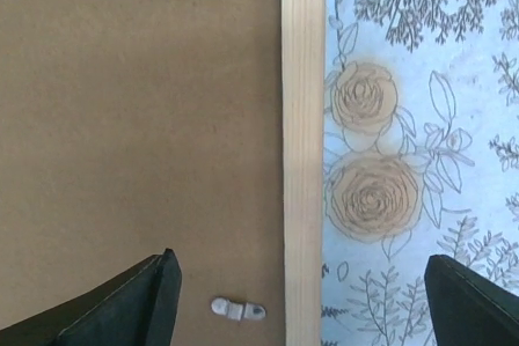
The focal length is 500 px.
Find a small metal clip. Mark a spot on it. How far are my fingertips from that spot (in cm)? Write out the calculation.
Where the fingertips would meet: at (303, 261), depth ≈ 14.9 cm
Small metal clip: at (234, 309), depth ≈ 21.4 cm
Ahead = object depth − fingertip depth = 21.4 − 14.9 = 6.5 cm
Right of the fingertips ≈ -3.0 cm
Down from the fingertips ≈ 2.9 cm
Total distance = √(ahead² + right² + down²) = √(6.5² + (-3.0)² + 2.9²) = 7.7 cm
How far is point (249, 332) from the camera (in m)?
0.220
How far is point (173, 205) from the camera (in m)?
0.200
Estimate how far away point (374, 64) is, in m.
0.189
